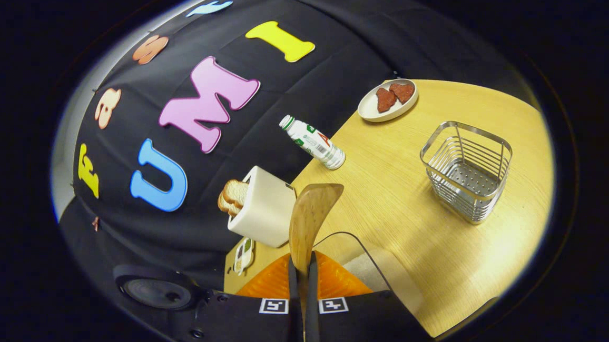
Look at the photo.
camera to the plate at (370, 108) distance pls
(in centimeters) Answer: 46.0 cm, roughly.
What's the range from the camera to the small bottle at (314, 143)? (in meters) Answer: Looks like 0.394 m.
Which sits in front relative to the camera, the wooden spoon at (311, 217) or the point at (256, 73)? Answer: The closer one is the wooden spoon at (311, 217).
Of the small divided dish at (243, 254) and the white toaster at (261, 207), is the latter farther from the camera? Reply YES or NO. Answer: NO
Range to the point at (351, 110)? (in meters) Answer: Approximately 0.667 m.
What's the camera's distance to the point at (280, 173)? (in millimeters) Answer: About 697 mm from the camera.
